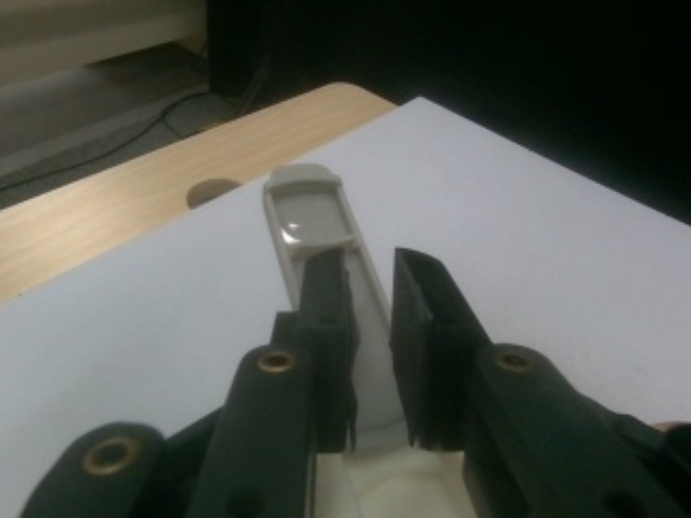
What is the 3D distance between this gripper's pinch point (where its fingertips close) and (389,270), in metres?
0.194

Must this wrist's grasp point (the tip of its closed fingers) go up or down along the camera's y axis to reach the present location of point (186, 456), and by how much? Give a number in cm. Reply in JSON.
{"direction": "down", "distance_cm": 2.0}

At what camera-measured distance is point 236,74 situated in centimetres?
147.4

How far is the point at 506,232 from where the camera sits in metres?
0.352

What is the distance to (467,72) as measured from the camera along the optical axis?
0.901 meters

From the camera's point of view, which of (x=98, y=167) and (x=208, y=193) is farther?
(x=98, y=167)

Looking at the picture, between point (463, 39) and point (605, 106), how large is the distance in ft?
0.918

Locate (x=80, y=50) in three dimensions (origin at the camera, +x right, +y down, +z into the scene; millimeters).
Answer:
(-750, -591, 1286)

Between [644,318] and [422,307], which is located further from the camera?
[644,318]

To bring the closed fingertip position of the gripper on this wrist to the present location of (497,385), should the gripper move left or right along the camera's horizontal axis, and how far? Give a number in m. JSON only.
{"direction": "right", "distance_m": 0.017}

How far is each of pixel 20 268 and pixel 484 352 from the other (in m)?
0.312

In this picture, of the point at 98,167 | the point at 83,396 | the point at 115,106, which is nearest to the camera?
the point at 83,396

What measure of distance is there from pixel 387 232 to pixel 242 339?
132 millimetres

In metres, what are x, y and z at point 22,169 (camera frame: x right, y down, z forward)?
(-0.956, -0.266, 1.336)

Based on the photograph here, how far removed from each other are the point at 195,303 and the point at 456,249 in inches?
7.04

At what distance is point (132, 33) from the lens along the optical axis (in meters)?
1.378

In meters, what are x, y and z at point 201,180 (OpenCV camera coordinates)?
(-0.117, -0.064, 0.375)

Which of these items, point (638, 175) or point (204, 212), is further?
point (638, 175)

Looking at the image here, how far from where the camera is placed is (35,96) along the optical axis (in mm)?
1601

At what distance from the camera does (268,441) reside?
0.182 ft

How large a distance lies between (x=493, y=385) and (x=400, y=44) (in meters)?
1.034

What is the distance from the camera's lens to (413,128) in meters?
0.441

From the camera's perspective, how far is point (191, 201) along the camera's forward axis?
0.355 meters

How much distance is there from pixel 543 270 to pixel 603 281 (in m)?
0.042

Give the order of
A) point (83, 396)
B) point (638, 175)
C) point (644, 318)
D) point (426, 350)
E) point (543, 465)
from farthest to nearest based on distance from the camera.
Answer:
point (638, 175) → point (644, 318) → point (83, 396) → point (426, 350) → point (543, 465)

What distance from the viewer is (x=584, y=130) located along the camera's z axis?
2.631ft

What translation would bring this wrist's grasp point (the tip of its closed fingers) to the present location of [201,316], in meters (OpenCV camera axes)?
(-0.084, 0.024, 0.144)
